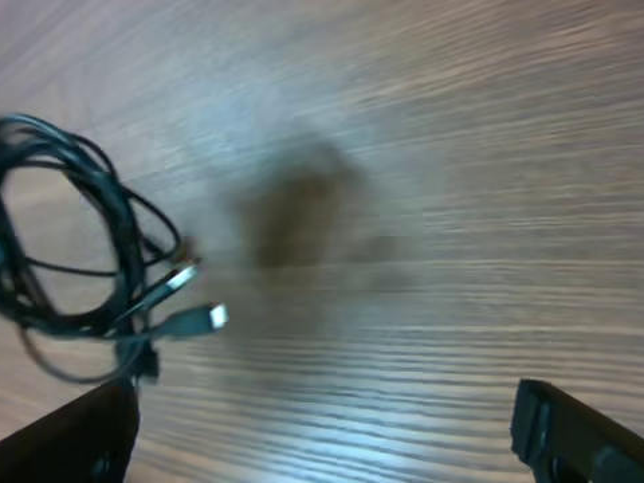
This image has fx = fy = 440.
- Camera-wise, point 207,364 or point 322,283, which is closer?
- Point 322,283
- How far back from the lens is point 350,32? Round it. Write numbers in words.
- Twenty-four centimetres
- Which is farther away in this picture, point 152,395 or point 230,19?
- Point 152,395
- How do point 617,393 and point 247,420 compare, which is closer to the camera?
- Point 617,393
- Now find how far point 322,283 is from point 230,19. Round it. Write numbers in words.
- Eighteen centimetres
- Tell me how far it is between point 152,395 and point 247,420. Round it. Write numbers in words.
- Ten centimetres
